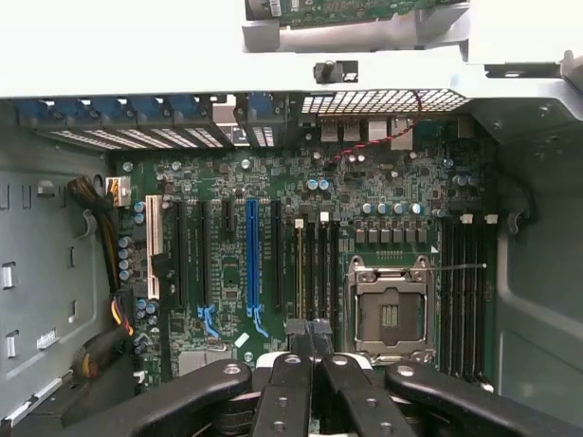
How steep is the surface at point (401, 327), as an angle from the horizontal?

2°

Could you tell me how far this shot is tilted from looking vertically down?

2°

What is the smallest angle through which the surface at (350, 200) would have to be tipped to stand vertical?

87°

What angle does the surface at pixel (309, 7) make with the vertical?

2°

